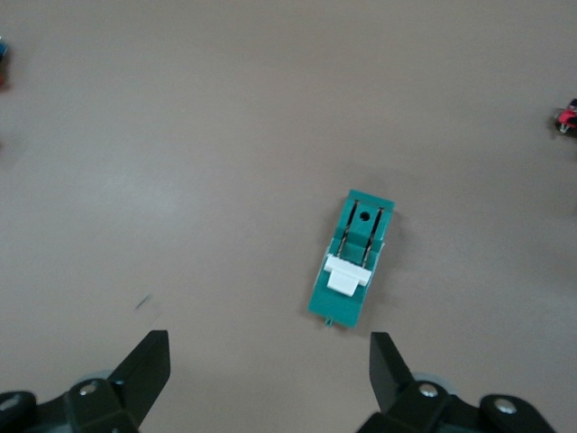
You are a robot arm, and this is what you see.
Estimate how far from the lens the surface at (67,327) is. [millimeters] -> 351 mm
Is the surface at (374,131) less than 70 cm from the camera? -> Yes
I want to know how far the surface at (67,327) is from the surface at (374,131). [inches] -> 14.8 in
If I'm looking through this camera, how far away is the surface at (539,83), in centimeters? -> 36.2 cm
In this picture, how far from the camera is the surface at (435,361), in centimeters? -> 30.2 cm
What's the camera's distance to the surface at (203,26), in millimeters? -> 437 mm
